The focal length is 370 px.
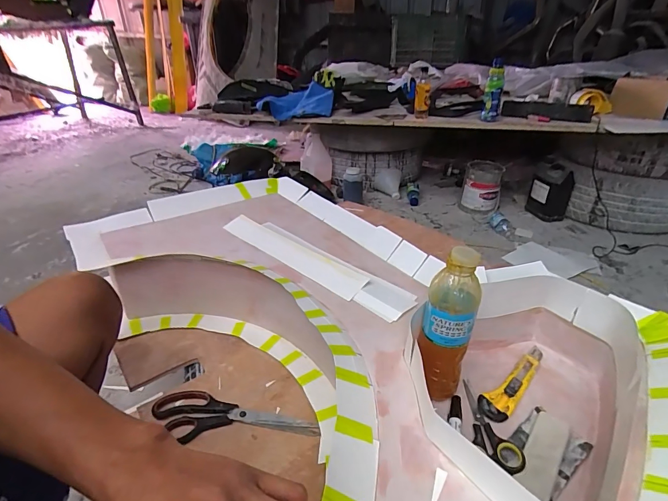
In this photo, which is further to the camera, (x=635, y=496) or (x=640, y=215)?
(x=640, y=215)

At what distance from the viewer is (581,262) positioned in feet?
4.464

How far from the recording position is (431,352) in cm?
47.4

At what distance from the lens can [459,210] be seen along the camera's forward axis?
5.840 feet

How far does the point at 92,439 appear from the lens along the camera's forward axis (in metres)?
0.262

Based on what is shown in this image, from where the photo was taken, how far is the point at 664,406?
396mm

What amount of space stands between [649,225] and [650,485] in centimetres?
163.0

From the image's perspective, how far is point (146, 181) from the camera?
2153mm

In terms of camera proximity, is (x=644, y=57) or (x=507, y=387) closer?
(x=507, y=387)

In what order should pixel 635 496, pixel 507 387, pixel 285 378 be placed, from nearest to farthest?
pixel 635 496
pixel 507 387
pixel 285 378

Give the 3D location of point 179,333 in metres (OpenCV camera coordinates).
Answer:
(-0.287, 0.155, 0.694)

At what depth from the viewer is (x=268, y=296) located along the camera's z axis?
67.9 cm

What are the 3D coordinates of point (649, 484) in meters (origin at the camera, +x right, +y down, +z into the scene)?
(0.279, 0.206, 0.330)

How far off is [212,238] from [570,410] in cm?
64.2

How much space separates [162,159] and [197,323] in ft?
6.885

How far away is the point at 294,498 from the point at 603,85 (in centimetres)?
195.4

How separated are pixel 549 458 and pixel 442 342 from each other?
0.554 ft

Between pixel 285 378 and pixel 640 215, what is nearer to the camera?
pixel 285 378

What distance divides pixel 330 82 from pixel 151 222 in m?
1.714

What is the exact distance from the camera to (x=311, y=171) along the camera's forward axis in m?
1.984

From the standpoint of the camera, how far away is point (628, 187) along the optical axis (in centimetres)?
158.4

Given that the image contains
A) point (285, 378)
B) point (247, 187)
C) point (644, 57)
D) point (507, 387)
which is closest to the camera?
point (507, 387)

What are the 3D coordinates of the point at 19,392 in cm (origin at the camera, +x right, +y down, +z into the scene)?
(-23.8, 10.7, 28.2)
